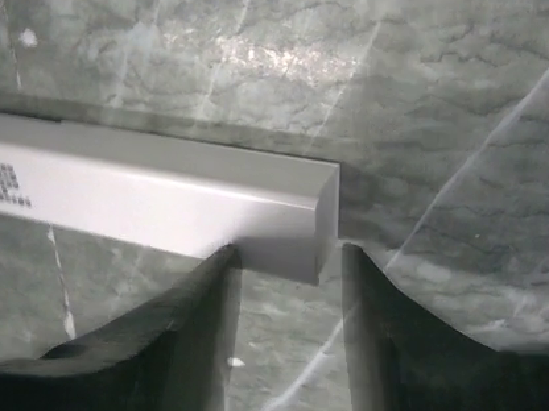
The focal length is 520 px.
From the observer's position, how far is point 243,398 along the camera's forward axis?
227mm

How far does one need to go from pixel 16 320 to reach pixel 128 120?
0.150 meters

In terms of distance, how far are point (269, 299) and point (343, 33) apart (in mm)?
100

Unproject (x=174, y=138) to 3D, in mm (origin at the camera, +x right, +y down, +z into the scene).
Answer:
(-32, -21, 168)

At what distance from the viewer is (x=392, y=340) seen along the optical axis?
0.078m

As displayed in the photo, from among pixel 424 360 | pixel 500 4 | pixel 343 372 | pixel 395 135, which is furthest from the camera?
pixel 343 372

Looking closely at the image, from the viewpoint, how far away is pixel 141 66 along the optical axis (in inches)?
6.40

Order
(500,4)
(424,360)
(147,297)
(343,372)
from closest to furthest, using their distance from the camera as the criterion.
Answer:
(424,360)
(500,4)
(343,372)
(147,297)

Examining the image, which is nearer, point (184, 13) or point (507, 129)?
point (507, 129)

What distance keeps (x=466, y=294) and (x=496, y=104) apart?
61 millimetres

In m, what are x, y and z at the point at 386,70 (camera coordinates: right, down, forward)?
(0.029, -0.035, 0.133)

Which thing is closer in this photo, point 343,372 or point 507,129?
point 507,129

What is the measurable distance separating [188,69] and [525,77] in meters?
0.094

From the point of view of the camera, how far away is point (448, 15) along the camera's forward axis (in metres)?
0.120

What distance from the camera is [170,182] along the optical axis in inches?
5.84

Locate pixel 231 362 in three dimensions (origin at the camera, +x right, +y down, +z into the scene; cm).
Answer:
(-1.7, 6.5, 21.8)

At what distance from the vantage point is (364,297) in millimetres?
101

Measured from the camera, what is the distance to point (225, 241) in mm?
151

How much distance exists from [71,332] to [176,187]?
0.142 m

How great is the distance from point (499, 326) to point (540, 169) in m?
0.055

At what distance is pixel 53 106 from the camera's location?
0.186 meters

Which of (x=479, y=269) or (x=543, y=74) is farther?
(x=479, y=269)

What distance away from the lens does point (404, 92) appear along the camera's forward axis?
13.4 cm
